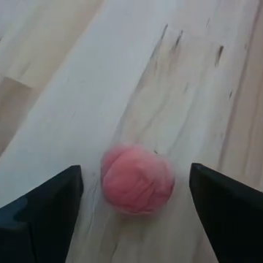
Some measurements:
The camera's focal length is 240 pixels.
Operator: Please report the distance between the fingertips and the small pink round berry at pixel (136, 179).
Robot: 1.8 centimeters
